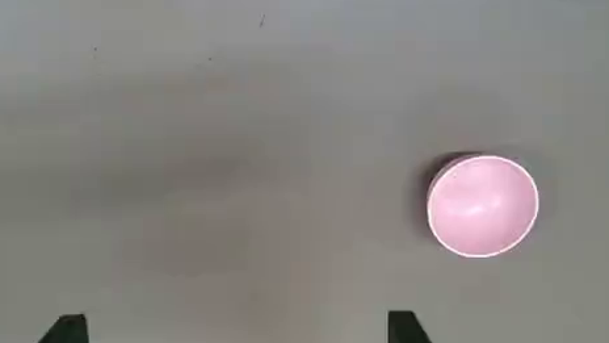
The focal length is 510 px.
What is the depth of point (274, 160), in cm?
61.1
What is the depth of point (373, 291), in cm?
64.9
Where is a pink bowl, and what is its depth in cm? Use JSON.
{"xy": [483, 203], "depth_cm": 60.0}
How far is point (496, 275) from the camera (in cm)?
63.7
